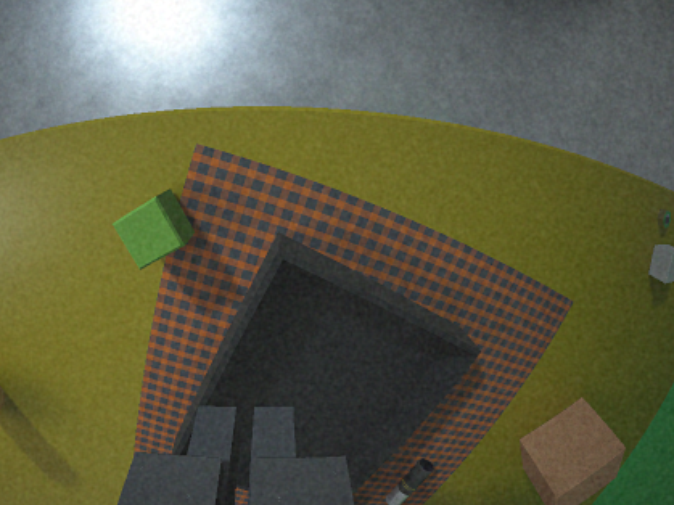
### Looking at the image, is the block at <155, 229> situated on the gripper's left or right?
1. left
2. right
1

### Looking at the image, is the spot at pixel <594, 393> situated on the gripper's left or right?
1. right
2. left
1

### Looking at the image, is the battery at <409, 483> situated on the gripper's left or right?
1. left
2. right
2

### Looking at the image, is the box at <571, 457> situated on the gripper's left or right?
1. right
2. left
1

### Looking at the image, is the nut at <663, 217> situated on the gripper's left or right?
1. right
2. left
1

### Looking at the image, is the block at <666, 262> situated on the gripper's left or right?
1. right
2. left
1

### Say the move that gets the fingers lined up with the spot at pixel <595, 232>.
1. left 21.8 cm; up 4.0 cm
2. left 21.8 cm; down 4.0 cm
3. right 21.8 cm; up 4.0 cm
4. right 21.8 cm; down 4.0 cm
3

